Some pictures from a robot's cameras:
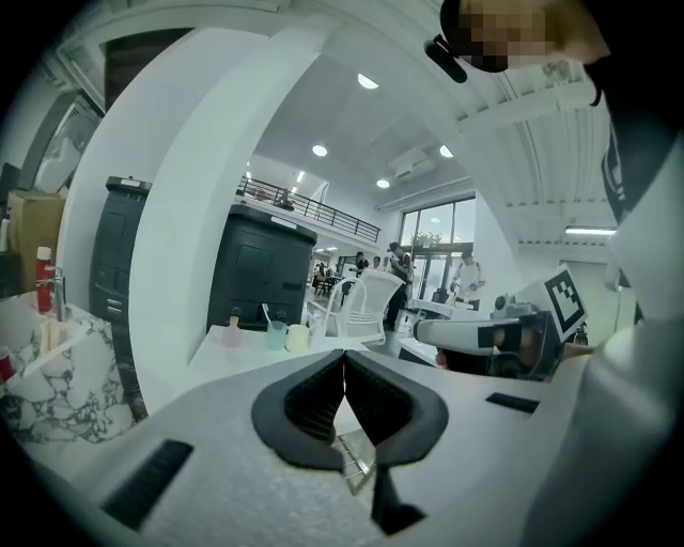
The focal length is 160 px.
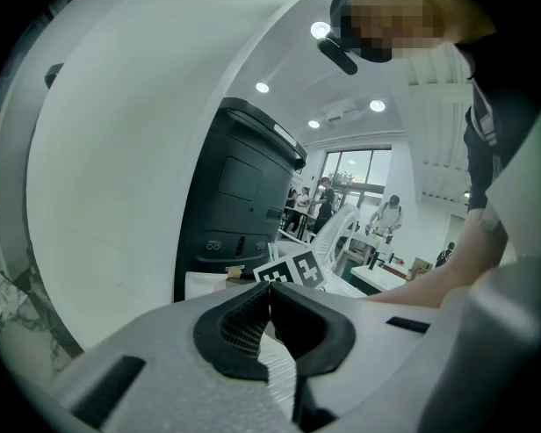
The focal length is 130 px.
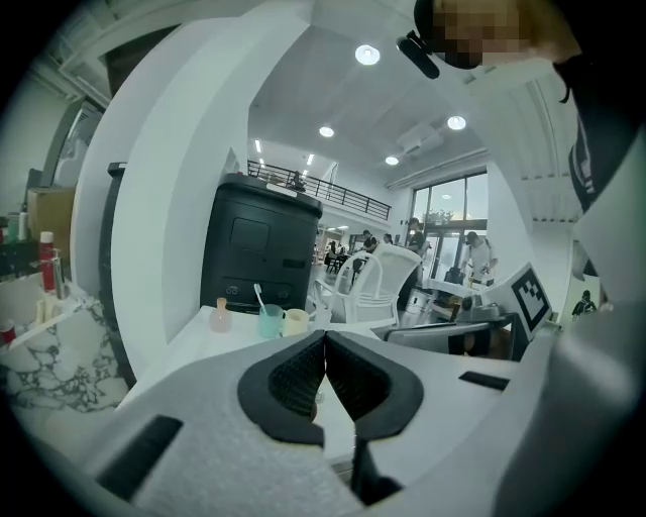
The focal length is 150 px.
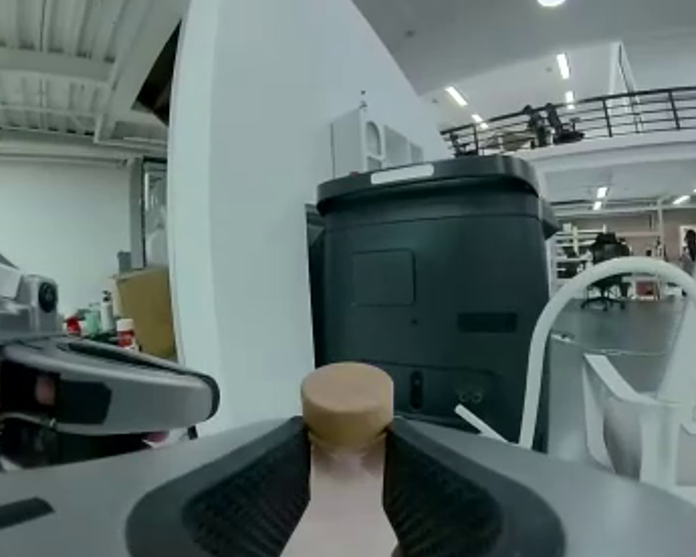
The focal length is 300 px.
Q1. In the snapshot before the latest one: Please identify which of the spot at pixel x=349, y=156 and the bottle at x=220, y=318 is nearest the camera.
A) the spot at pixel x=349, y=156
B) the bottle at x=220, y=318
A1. B)

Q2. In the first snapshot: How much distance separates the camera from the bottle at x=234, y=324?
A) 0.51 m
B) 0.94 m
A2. A)

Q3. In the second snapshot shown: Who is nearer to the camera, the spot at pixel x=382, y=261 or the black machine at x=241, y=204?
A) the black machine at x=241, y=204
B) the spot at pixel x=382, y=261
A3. A)

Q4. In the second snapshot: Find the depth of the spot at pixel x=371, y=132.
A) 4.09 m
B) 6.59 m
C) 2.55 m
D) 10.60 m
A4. A)

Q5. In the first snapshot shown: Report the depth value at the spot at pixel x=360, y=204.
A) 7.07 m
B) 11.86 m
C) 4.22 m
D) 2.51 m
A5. A)

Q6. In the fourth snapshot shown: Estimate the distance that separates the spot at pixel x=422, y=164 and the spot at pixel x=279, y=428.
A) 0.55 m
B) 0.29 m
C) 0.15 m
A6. A)

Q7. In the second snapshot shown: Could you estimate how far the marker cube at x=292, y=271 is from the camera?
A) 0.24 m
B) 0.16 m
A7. B)

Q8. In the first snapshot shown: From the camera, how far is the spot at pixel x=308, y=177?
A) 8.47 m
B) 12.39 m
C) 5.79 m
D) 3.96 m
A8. C)

